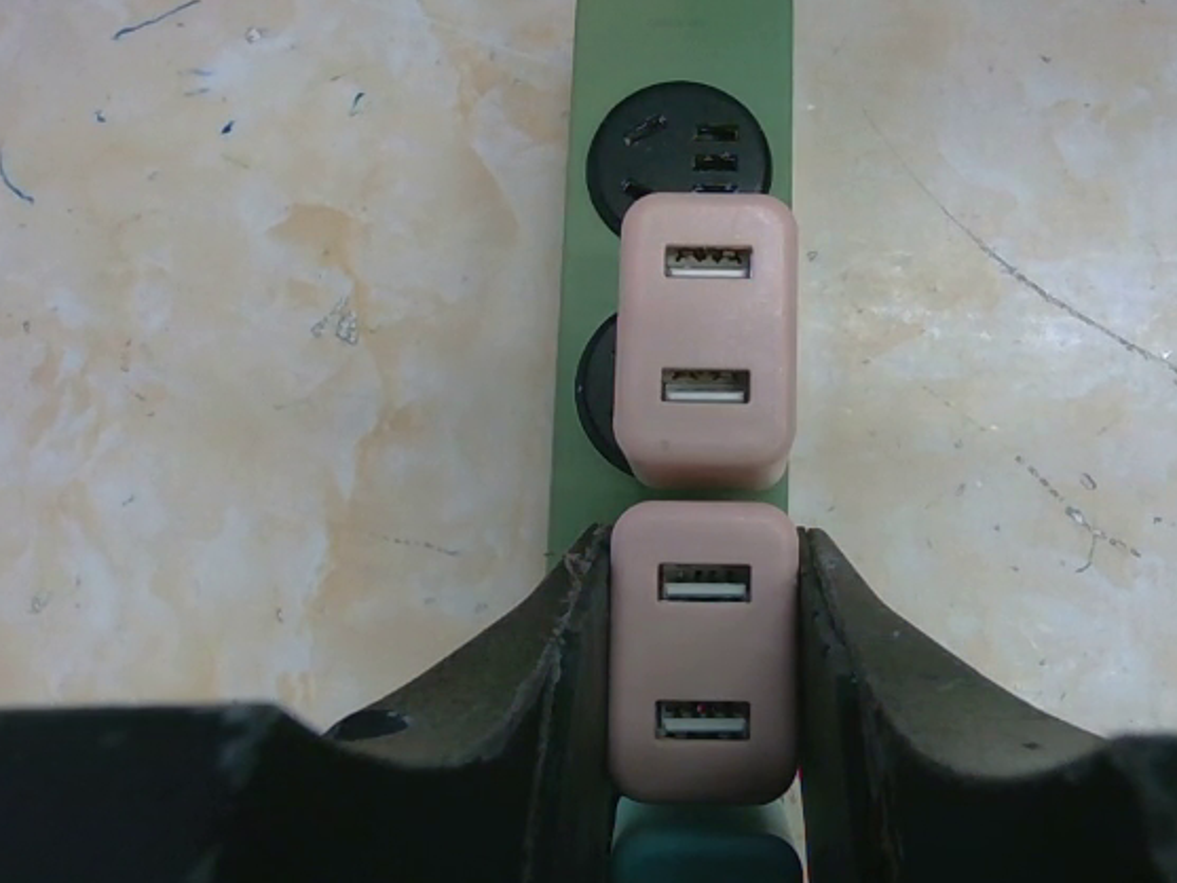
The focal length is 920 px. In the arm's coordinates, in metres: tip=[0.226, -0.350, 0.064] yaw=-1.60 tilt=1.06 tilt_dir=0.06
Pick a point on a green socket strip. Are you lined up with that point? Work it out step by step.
Green socket strip: pixel (683, 17)
Where the gripper would land, going straight down: (707, 553)
Offset right in the picture ≈ -0.008 m
Offset up in the picture ≈ 0.111 m
Picture right, in the arm's axes = (cos(yaw), sin(yaw)) = (cos(-1.60), sin(-1.60)) = (-0.029, -1.000)
Picture up, in the arm's axes = (-sin(yaw), cos(yaw)) = (1.000, -0.029)
Move = offset right × picture right + offset up × picture up = -0.008 × (-0.029, -1.000) + 0.111 × (1.000, -0.029) = (0.111, 0.005) m
New position = tip + move = (0.226, -0.350) + (0.111, 0.005) = (0.337, -0.345) m
Distance to move = √(0.111² + 0.005²) = 0.111 m
Lined up (within 0.02 m)? 0.111 ≥ 0.02, so no
